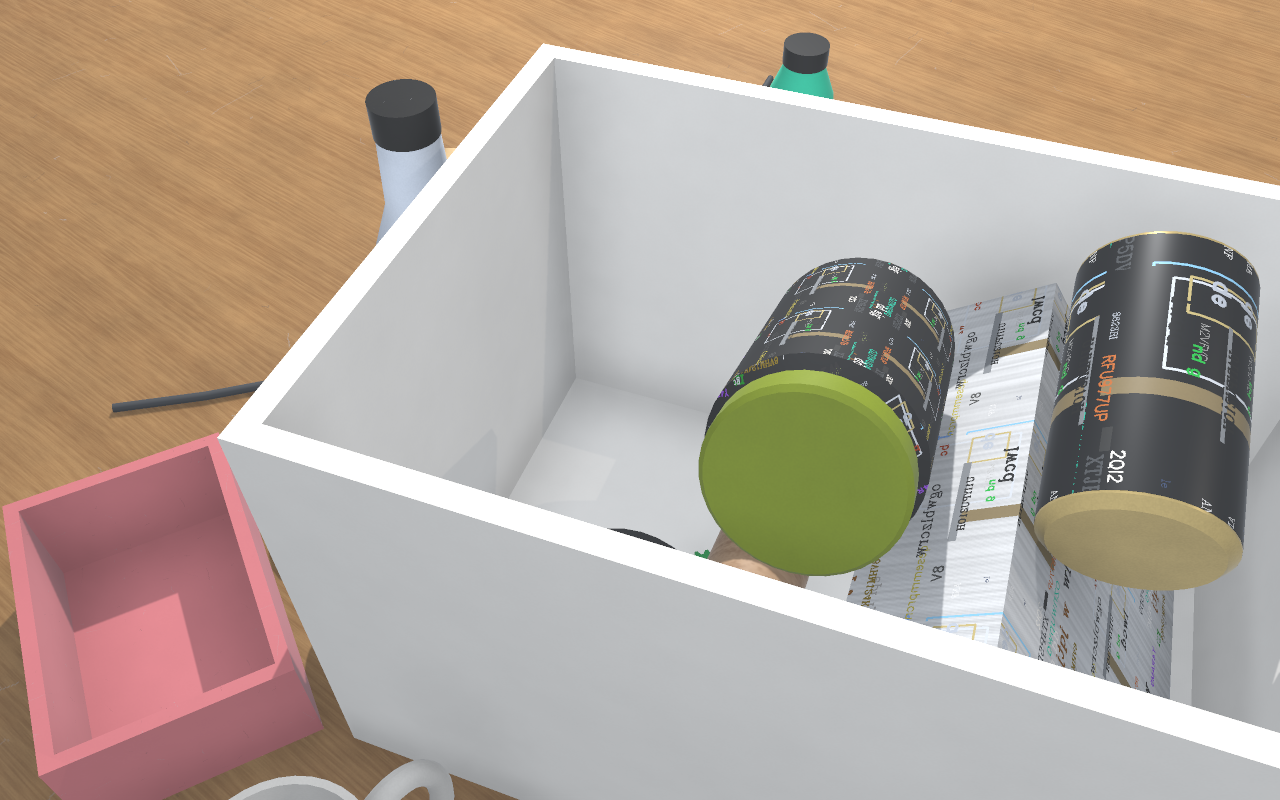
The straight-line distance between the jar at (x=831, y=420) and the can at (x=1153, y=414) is 117 millimetres.
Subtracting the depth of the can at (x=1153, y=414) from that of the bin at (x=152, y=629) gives 183 millimetres.
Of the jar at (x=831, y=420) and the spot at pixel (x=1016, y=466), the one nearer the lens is the jar at (x=831, y=420).
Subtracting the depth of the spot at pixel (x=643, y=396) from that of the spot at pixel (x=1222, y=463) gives -295 millimetres.
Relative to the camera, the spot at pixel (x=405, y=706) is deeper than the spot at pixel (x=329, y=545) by 84 millimetres.
